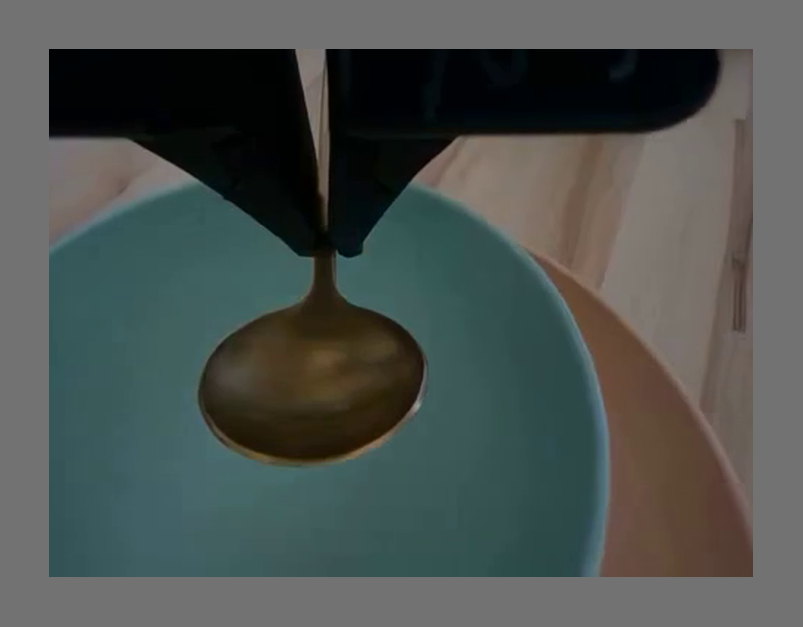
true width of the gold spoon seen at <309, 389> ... 4 cm
